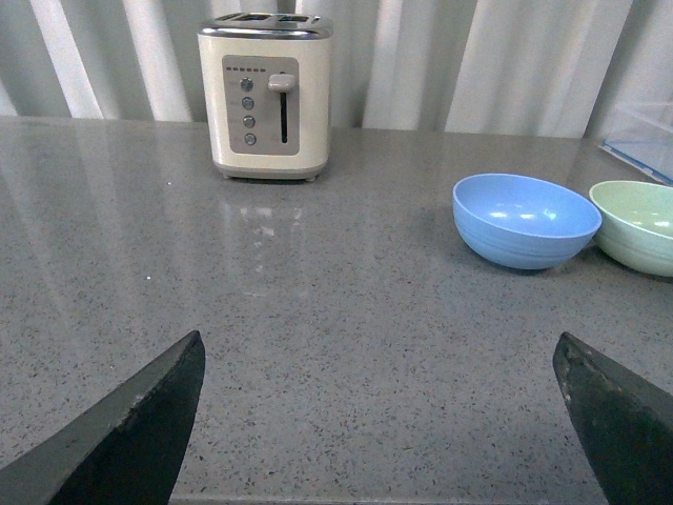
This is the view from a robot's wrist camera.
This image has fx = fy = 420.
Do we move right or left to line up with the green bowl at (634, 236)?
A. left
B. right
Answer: B
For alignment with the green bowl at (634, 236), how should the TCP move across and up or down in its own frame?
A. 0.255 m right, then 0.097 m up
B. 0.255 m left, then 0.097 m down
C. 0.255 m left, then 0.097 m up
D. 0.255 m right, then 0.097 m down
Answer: D
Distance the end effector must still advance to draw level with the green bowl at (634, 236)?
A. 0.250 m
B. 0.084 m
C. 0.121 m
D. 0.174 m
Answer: A
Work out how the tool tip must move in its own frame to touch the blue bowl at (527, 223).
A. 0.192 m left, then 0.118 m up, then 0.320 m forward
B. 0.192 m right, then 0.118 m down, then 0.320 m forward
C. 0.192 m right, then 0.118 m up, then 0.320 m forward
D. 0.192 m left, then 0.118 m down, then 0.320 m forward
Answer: B
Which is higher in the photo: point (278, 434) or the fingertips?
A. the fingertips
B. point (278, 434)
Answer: A
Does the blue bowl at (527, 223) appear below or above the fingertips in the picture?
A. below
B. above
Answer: B
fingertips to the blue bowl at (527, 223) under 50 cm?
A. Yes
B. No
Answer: A
